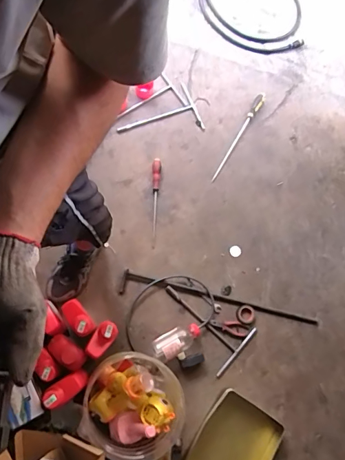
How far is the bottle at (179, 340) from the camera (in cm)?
124.7
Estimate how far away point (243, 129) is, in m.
1.42
